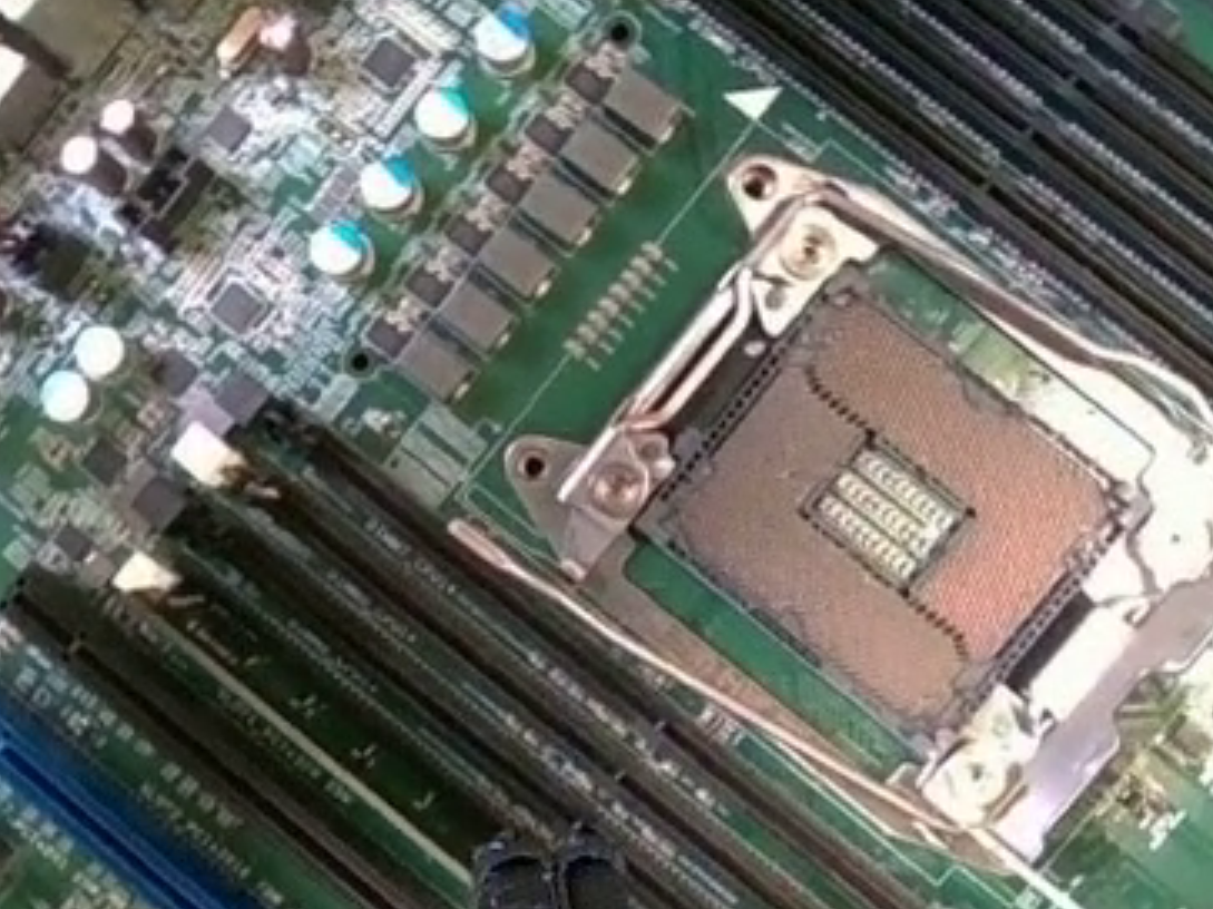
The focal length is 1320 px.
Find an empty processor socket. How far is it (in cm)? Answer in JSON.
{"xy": [890, 512], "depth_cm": 20.2}
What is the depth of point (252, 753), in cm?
21.1
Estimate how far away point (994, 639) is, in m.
0.199
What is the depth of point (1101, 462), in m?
0.200
